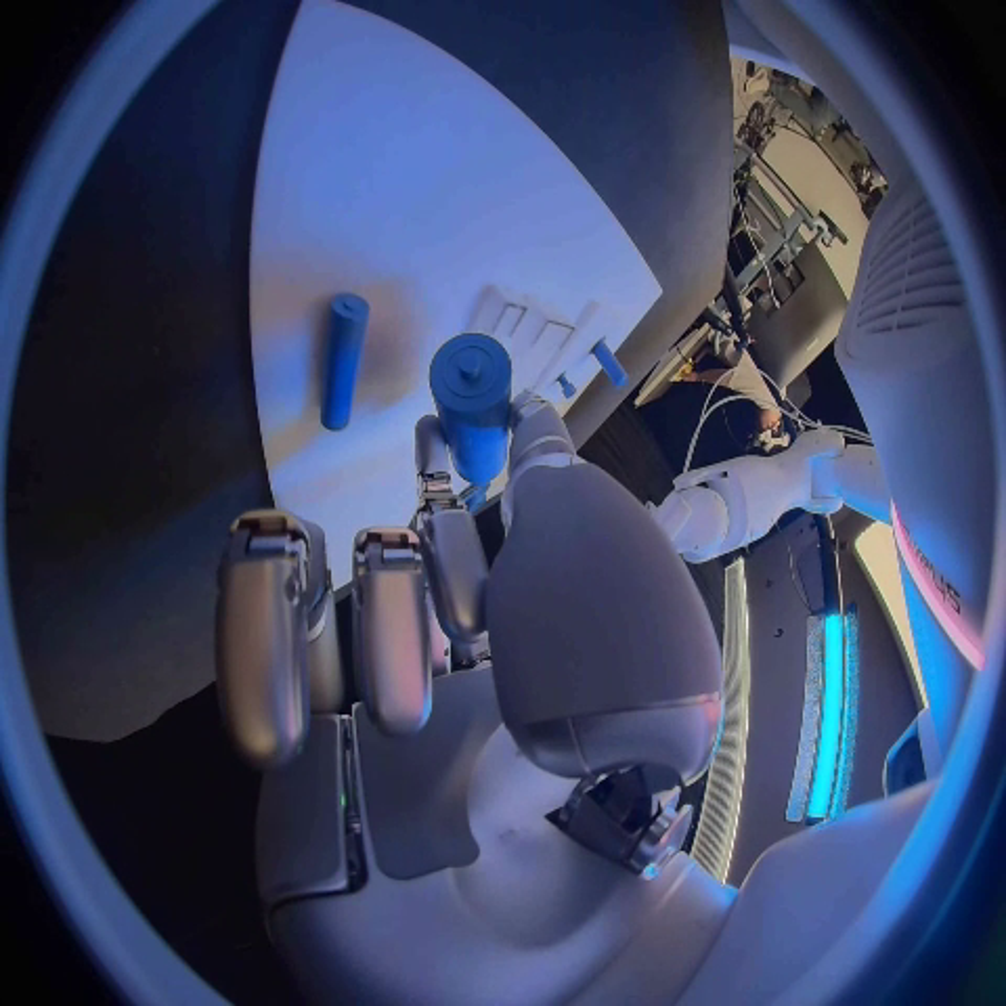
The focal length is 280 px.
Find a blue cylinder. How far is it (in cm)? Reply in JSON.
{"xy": [346, 315], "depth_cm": 8.1}
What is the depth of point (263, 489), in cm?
12.6
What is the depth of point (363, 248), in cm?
7.7
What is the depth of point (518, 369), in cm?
18.2
